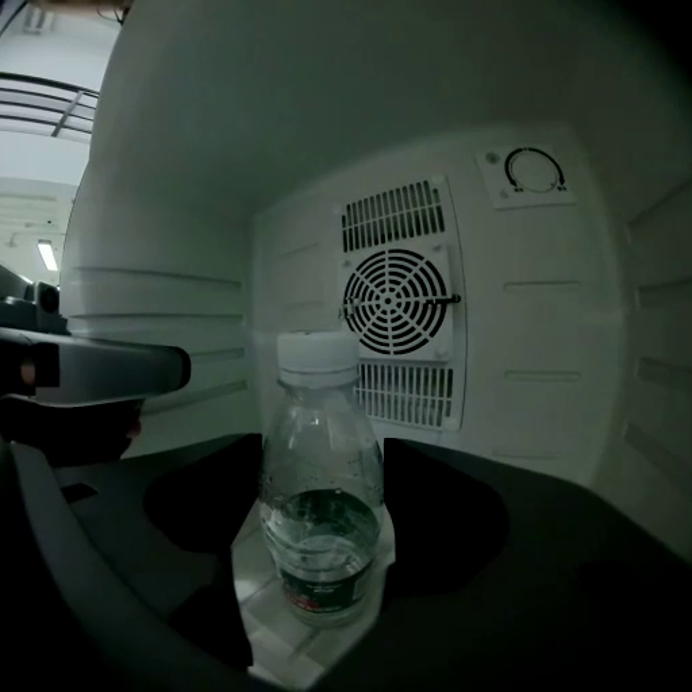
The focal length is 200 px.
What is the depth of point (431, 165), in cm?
12.1
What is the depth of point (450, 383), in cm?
12.8
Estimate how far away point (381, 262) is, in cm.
14.2
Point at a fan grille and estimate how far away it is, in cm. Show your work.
Location: (392, 306)
Opposite edges: (343, 302), (441, 302)
Size in pixels = 441 - 343 = 98 px
True size ≈ 7.2 cm
Distance = focal length × true size / size in pixels = 200 × 7.2 / 98 = 14.7 cm
